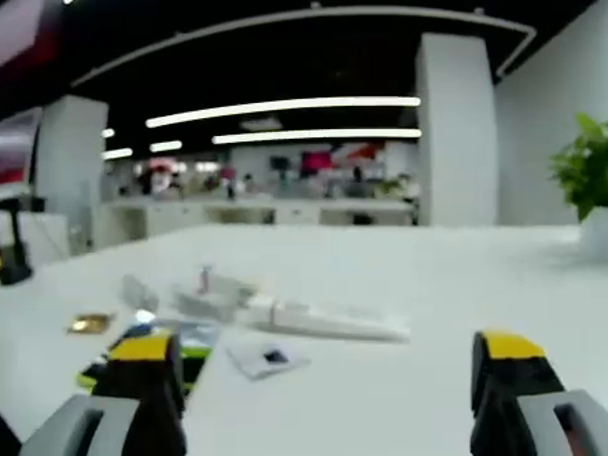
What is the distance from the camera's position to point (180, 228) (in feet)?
9.53

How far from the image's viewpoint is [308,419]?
182 millimetres

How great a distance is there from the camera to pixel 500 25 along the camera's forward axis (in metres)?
1.89

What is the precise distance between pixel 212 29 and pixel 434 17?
2.38 m

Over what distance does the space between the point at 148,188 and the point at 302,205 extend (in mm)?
3459

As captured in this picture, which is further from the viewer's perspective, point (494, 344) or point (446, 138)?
point (446, 138)

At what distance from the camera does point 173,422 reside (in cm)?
6.8

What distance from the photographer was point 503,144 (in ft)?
11.03

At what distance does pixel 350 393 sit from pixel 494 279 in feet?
1.26

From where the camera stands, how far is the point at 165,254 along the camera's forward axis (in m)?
0.70

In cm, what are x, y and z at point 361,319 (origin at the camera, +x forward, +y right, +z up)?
(31.0, 6.3, -10.3)

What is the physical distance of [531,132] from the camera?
8.280 feet

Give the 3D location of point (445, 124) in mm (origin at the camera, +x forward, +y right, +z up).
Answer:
(2494, 1381, 1015)

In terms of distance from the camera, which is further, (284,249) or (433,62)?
(433,62)

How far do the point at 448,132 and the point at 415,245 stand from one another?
2.26 m

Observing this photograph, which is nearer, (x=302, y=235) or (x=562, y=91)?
(x=302, y=235)

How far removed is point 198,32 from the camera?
2.56m

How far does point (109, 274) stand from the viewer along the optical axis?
20.11 inches

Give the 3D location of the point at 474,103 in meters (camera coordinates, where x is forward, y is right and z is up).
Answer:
(2.377, 1.701, 1.244)

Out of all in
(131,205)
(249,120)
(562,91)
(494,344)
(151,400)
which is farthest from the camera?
(249,120)

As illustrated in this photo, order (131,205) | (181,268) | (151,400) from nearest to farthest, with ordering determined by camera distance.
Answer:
(151,400) < (181,268) < (131,205)

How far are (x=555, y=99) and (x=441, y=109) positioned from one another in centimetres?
132.9

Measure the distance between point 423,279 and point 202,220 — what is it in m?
2.69
